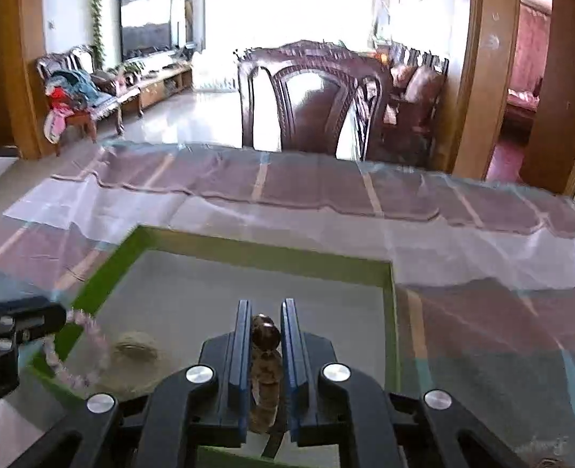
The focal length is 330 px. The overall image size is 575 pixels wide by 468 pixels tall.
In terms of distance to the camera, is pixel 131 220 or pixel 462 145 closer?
pixel 131 220

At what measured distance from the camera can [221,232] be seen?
0.46 m

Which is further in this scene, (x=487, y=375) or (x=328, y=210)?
(x=328, y=210)

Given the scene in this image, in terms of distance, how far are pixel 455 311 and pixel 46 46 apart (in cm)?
368.7

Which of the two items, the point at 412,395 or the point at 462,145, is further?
the point at 462,145

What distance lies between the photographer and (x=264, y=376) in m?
0.11

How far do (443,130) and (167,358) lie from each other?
240.3 cm

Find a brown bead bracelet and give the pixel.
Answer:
[265, 361]

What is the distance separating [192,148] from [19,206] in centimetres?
40.1

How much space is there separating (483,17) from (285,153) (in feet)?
5.95

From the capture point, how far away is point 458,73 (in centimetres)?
177.9

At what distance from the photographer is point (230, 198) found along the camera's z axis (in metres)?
0.54

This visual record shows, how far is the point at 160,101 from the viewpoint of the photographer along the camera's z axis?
3990 millimetres

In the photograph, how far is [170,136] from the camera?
2.90 meters

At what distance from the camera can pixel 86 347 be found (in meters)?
0.25

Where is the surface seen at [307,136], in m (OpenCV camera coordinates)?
(0.061, -0.286, 0.942)

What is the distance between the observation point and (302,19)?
458.4 centimetres

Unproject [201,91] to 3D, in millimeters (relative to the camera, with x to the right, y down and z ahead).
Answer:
(-1253, -2101, 4445)
